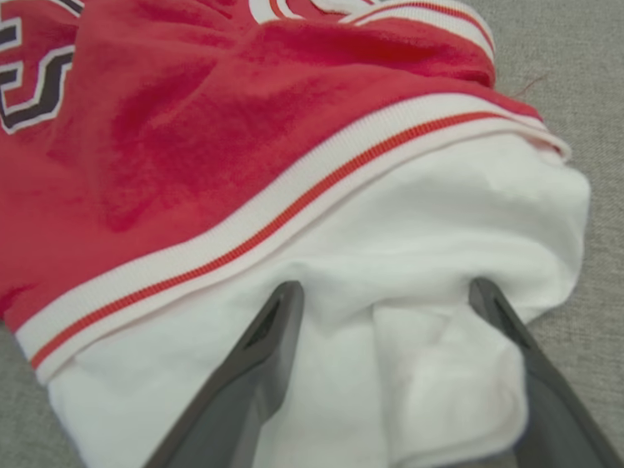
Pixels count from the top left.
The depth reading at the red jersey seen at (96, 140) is 139 mm.
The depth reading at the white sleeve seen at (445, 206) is 99 mm.
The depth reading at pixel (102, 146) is 138 mm.
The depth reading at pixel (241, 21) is 195 mm.
